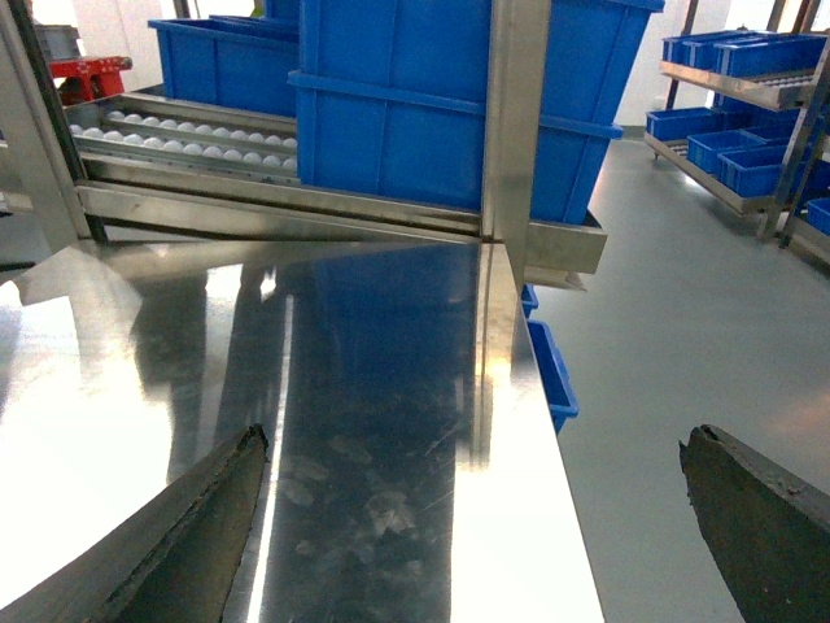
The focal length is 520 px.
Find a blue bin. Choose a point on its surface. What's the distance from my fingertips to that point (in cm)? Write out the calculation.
Where the fingertips would meet: pixel (469, 440), depth ≈ 10.1 cm
Blue bin: pixel (572, 148), depth ≈ 75.1 cm
Ahead = object depth - fingertip depth = 75.1 - 10.1 = 65.0 cm
Right of the fingertips ≈ 20.7 cm
Down from the fingertips ≈ -27.6 cm
Straight-line distance = √(ahead² + right² + down²) = √(65.0² + 20.7² + (-27.6)²) = 73.6 cm
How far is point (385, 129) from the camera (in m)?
0.761
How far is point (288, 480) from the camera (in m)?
0.362
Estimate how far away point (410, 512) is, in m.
0.339
